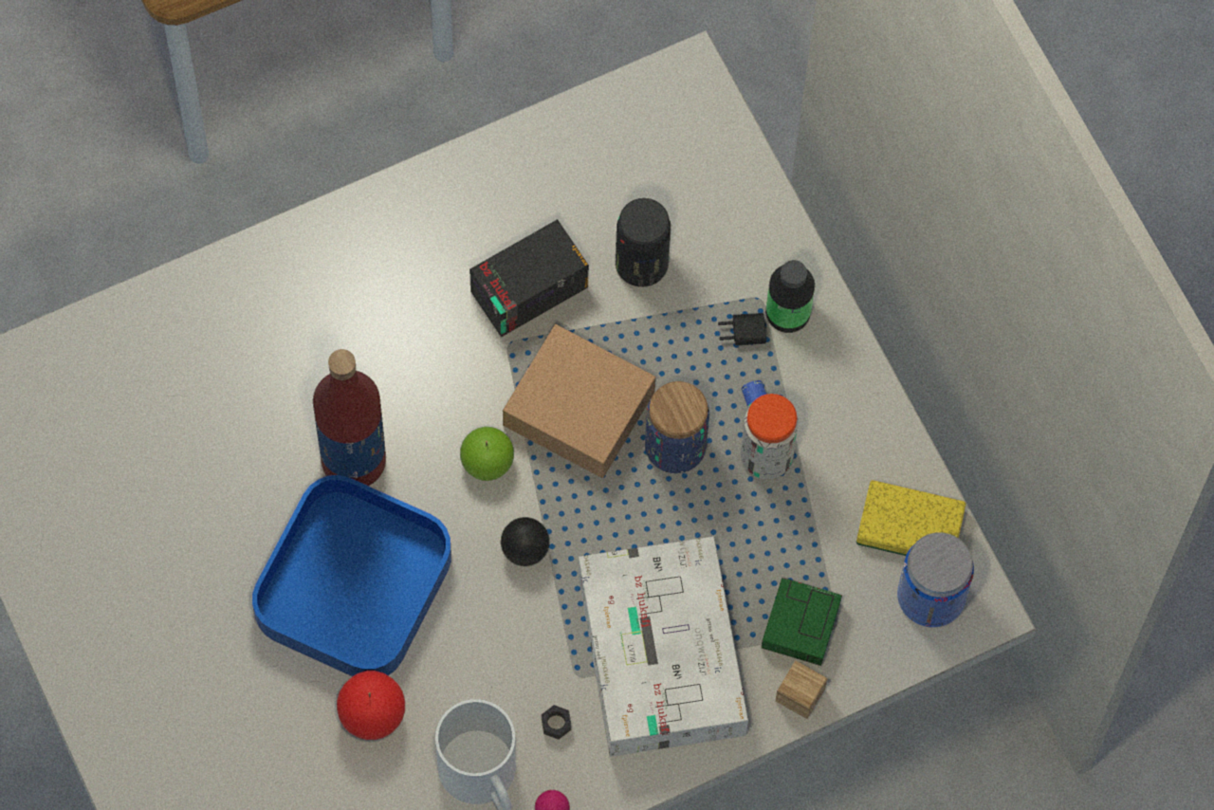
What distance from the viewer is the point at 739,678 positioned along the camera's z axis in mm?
4561

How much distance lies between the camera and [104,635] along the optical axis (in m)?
4.63

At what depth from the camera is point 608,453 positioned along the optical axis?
4668 mm

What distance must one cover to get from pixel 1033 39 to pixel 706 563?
2.354 ft

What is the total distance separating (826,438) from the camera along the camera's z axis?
473.4cm

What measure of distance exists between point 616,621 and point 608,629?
0.043 ft

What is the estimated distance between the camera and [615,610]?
4589 mm

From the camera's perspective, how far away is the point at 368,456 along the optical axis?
461.9 cm

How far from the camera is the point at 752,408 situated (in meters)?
4.61

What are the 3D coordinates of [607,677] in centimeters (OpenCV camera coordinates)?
(0.1, 30.7, 456.0)

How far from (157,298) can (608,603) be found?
666mm

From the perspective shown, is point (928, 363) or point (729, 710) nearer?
point (729, 710)

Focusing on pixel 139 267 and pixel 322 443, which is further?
pixel 139 267

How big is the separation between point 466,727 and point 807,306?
63.8 cm

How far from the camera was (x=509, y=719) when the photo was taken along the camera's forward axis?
4484 millimetres

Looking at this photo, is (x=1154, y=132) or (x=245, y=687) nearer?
(x=245, y=687)

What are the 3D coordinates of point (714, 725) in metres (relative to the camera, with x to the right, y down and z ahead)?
(0.121, 0.359, 4.541)

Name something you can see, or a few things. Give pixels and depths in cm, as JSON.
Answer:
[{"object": "box", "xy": [801, 621], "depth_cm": 461.9}]
